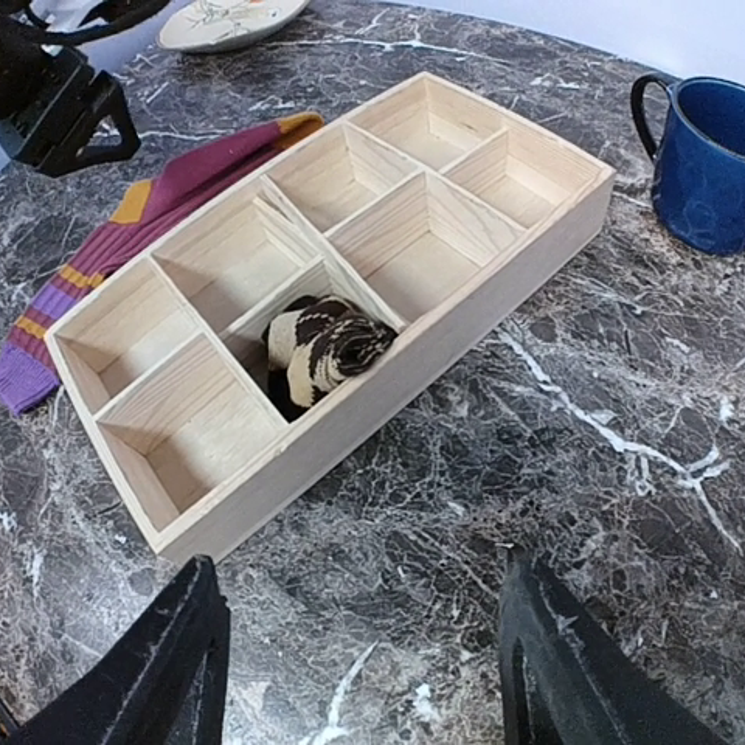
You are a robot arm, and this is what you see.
Q1. To drag the dark blue mug toward the centre of the photo, which way should it be pulled, left or right?
A1. Left.

Q2. If you read the photo like a line of English text, does the dark blue mug come before or after the middle?
A2. After.

